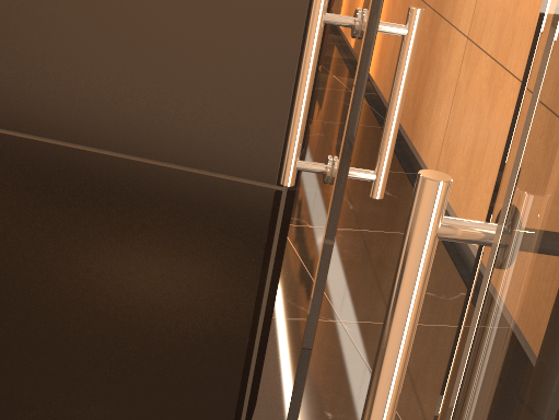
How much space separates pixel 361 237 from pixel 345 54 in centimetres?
327

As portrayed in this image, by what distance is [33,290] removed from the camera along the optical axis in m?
2.65

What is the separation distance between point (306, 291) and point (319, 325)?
223cm

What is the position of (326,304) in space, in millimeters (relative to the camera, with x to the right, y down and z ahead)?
(196, 395, 4054)

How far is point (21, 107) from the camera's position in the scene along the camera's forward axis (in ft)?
8.15

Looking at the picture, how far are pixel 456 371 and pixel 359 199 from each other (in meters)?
4.61

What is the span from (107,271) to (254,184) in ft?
1.57

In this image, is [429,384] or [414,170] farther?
[414,170]

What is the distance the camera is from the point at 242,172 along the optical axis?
8.07ft

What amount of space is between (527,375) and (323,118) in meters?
1.23

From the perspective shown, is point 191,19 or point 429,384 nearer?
point 191,19

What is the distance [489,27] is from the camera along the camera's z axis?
16.3 feet

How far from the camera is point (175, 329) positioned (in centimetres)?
263

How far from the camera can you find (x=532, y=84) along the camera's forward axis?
71cm

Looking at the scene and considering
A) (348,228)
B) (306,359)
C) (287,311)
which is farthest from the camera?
(348,228)

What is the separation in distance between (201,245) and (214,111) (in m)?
0.36

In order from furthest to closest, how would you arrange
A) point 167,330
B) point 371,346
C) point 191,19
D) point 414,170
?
point 414,170 → point 371,346 → point 167,330 → point 191,19

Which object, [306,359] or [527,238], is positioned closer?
[527,238]

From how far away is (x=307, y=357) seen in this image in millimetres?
1646

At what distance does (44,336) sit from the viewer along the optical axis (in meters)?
2.69

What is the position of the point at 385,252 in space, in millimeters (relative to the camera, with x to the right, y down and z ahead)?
(514, 204, 4722)

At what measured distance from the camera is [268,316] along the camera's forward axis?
2.19 meters

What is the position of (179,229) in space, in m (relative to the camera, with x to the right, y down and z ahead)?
(-0.26, 0.05, 2.53)
